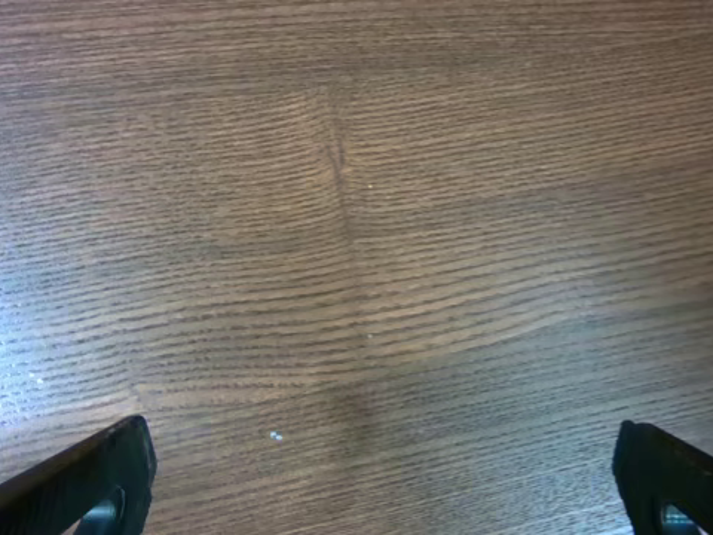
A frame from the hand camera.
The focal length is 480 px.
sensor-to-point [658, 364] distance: 17.2 centimetres
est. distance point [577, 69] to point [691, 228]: 7.7 centimetres
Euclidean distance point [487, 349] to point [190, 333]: 10.1 centimetres
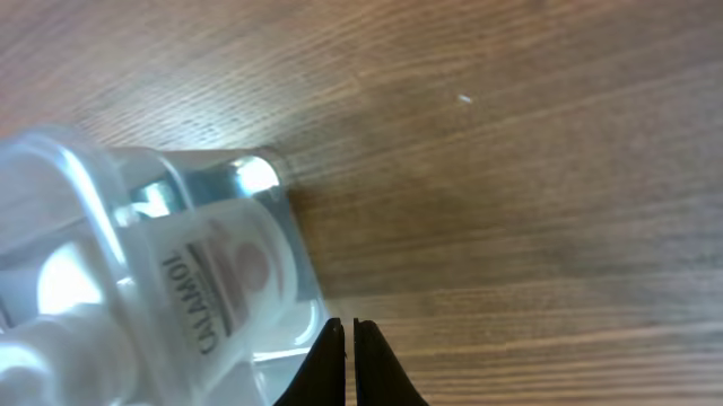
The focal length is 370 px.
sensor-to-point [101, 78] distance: 21.1 centimetres
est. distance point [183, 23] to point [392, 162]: 13.0 centimetres
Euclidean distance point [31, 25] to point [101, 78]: 6.4 centimetres
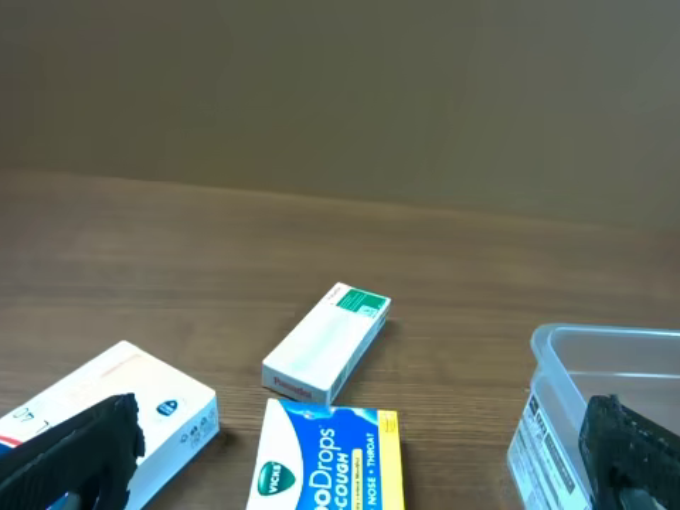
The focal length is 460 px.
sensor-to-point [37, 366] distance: 32.0 centimetres
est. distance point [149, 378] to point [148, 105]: 39.7 centimetres
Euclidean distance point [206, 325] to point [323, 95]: 31.6 centimetres
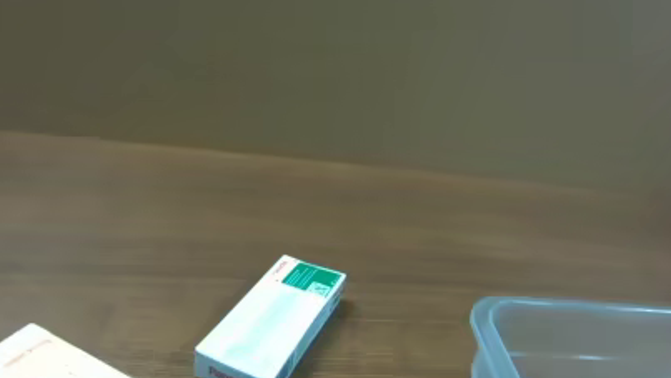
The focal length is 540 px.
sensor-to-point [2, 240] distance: 40.0 centimetres
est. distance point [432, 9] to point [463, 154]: 16.9 centimetres
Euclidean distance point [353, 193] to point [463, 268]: 14.8 centimetres
